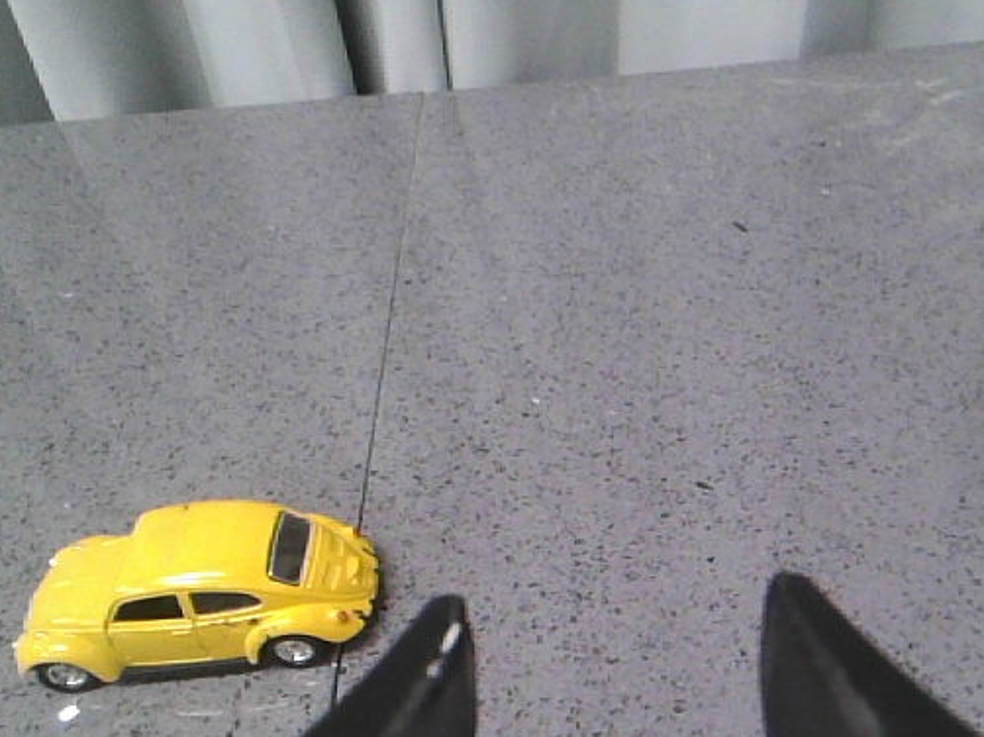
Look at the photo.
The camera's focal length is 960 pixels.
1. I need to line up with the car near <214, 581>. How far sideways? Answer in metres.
Left: 0.118 metres
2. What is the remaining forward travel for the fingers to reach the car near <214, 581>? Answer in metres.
Approx. 0.145 metres
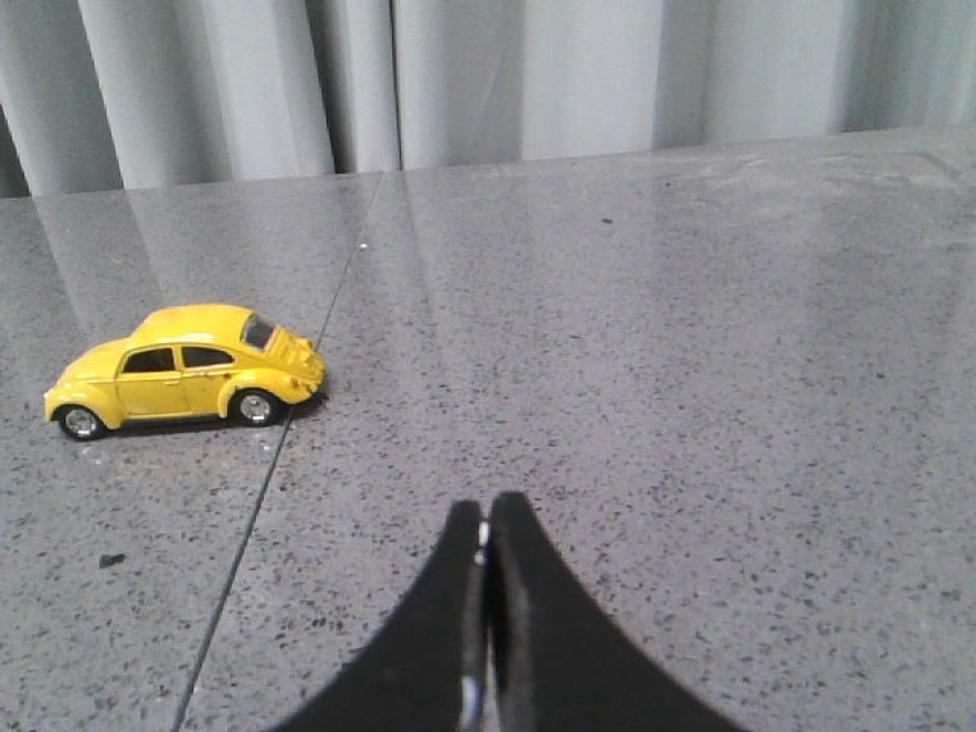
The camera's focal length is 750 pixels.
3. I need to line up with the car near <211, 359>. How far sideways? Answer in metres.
Left: 0.110 metres
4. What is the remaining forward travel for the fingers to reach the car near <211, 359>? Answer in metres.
Approx. 0.173 metres
